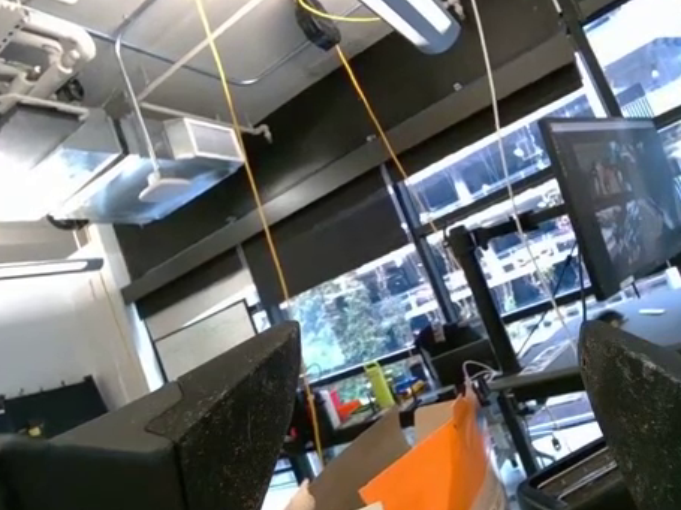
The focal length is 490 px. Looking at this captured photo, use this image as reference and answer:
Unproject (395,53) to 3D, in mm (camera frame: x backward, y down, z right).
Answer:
(-3367, -1418, 394)

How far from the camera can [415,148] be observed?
3454 millimetres

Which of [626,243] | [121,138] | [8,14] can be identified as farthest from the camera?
[121,138]

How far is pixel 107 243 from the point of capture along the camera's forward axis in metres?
4.49

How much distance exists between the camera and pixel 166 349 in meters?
4.20

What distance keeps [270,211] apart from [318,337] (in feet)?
3.41

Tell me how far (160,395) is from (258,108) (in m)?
3.88

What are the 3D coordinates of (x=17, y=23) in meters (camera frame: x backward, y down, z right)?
(-2.020, -0.907, -1.253)

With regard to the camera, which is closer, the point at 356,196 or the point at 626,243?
the point at 626,243

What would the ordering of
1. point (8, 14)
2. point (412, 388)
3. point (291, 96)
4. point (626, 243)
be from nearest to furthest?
1. point (626, 243)
2. point (8, 14)
3. point (412, 388)
4. point (291, 96)

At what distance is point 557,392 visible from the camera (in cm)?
106.7

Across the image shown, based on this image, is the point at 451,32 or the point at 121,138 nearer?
the point at 451,32

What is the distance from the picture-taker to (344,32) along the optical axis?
3.22 meters

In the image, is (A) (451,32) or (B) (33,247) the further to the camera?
(B) (33,247)

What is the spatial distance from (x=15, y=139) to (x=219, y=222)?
62.75 inches

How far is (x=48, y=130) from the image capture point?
8.637 feet

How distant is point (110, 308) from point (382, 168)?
2646 mm

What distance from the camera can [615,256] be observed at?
3.053 feet

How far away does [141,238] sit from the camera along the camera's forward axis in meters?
4.41

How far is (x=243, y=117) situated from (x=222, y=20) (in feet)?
3.42

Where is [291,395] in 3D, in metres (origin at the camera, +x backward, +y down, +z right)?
(-0.100, 0.029, -0.010)

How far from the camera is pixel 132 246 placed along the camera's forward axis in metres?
4.46

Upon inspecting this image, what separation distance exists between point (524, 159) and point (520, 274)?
786 mm
